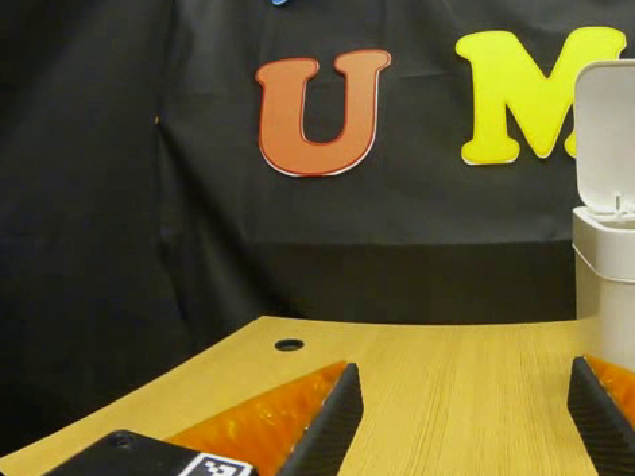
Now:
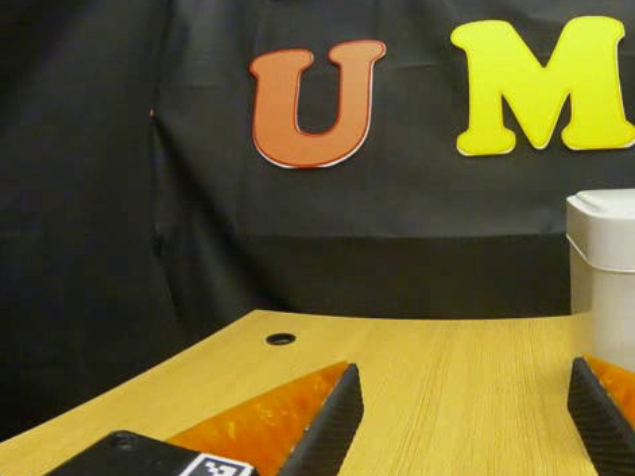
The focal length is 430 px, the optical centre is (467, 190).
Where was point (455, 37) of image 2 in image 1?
[459, 47]
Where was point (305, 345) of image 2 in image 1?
[313, 351]
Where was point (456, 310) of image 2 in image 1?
[460, 316]
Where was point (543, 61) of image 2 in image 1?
[547, 71]
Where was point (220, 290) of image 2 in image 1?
[227, 297]
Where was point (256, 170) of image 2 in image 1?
[262, 178]
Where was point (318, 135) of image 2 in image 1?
[324, 144]
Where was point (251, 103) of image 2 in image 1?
[257, 111]
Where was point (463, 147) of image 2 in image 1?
[467, 156]
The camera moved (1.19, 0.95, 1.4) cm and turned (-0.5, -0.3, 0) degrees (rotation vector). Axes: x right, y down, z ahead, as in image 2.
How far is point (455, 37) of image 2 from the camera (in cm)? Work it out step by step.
Same point in image 1: (459, 47)
Lens distortion: too large to triangulate
Depth: about 74.9 cm
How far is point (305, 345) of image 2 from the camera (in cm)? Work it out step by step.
Same point in image 1: (313, 351)
Lens distortion: too large to triangulate
Depth: about 58.0 cm
